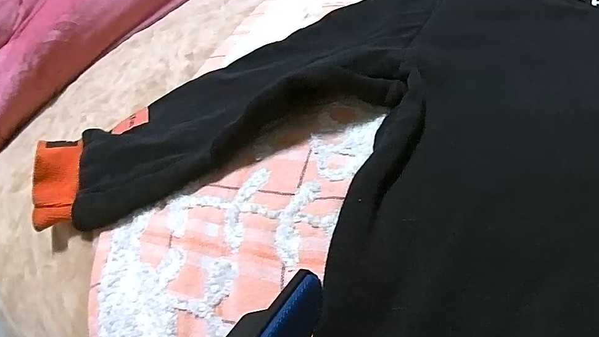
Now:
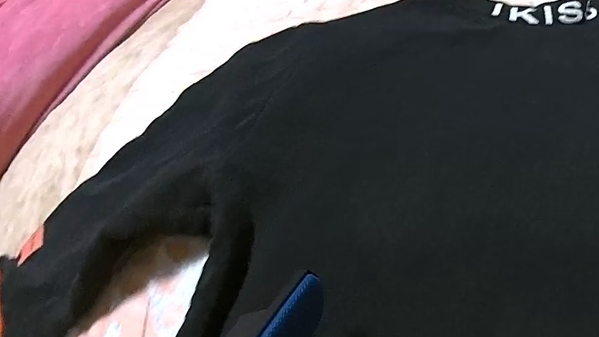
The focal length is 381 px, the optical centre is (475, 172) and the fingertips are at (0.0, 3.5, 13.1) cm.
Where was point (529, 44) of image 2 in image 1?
out of view
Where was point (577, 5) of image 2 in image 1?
out of view
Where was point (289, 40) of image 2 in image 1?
out of view
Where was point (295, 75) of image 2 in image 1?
[445, 12]
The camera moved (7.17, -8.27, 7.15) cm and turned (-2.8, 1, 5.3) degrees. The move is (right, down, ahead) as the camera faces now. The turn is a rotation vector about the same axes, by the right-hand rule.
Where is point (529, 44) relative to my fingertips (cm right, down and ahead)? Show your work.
Same point in image 1: out of view, so can't triangulate
Depth: about 25.6 cm
Right of the camera: about 3.8 cm
Down from the camera: about -9.0 cm
From the fingertips = (right, down, depth) - fingertips = (3.8, -9.0, 25.6) - (0.0, 3.5, 13.1) = (3.8, -12.5, 12.5) cm
If I closed now, would that point be between the fingertips? no
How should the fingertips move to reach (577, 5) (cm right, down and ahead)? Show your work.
Same point in image 1: out of view, so can't triangulate
Depth: about 28.2 cm
Right of the camera: about 8.4 cm
Down from the camera: about -13.6 cm
From the fingertips = (right, down, depth) - fingertips = (8.4, -13.6, 28.2) - (0.0, 3.5, 13.1) = (8.4, -17.1, 15.1) cm
If I closed now, would that point be between the fingertips? no
